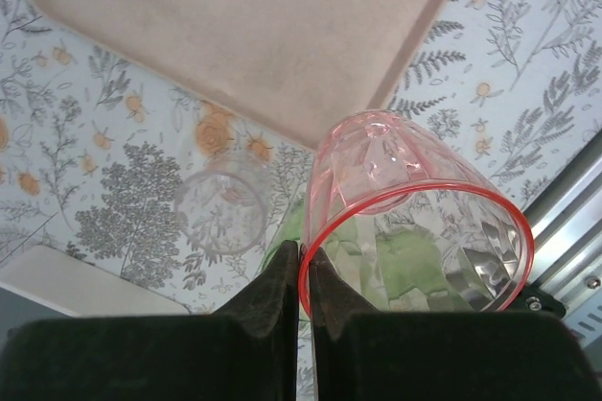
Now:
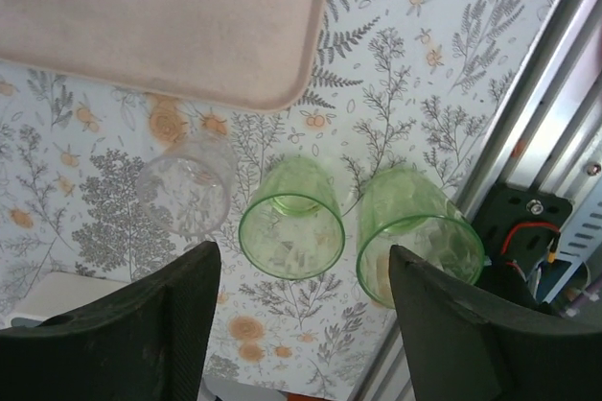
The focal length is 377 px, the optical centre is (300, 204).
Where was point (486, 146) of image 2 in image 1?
hidden
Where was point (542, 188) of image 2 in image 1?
[542, 287]
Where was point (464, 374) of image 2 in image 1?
on the gripper
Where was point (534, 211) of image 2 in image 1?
[532, 307]
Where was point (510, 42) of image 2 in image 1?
[553, 152]
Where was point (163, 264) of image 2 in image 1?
[160, 266]
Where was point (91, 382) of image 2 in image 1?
on the gripper
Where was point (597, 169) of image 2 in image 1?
[597, 283]
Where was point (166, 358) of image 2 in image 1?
on the gripper
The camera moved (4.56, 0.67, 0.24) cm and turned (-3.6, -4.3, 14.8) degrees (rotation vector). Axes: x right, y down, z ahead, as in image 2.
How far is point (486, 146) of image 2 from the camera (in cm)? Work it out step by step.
In image 1: hidden, so can't triangulate
Depth ≈ 29.7 cm
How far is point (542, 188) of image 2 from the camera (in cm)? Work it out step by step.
In image 1: (542, 287)
Lens distortion: small
Without the rotation = (542, 287) rotated by (3.6, 4.3, -14.8) degrees = (593, 196)
Disparity in x = 593 - 542 = 51 px
Pixels from centre = 593 - 300 = 293 px
Depth = (focal length · move right - pixels from centre · move ahead) / disparity = (377 · 4.56 - 293 · 0.24) / 51 = (1719.12 - 70.32) / 51 = 1648.8 / 51 = 32.3 cm
